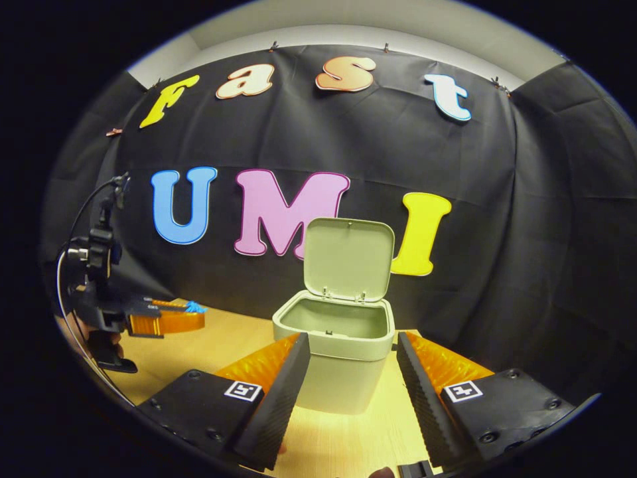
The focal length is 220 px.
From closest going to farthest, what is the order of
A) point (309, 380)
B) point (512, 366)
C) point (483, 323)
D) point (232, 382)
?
point (232, 382) < point (309, 380) < point (512, 366) < point (483, 323)

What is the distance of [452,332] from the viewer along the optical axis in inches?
25.13

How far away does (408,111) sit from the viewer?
1.695ft

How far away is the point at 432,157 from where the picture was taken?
0.533 m

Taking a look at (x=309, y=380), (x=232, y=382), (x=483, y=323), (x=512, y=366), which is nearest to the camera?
(x=232, y=382)

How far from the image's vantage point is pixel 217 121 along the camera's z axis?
0.572 m

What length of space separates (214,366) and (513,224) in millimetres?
1036

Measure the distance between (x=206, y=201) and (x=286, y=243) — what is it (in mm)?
320

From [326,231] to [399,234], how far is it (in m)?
0.268

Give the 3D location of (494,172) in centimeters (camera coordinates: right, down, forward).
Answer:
(57.5, -26.6, 50.1)

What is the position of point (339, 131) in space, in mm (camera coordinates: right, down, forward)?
(48, -362, 556)

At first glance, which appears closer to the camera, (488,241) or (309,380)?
(309,380)

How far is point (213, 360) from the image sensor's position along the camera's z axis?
0.458 metres

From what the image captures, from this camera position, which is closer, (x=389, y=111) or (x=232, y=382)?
(x=232, y=382)

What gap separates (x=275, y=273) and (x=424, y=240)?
1.594ft

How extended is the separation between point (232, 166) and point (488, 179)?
0.831 m

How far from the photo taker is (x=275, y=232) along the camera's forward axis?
632mm

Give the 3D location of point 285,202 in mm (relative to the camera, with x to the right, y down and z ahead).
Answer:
(-97, -118, 609)

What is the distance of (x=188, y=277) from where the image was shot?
724 mm

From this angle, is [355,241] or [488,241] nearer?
[355,241]

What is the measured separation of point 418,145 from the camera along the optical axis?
53.2cm

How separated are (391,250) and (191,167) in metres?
0.695

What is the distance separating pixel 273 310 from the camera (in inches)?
28.68
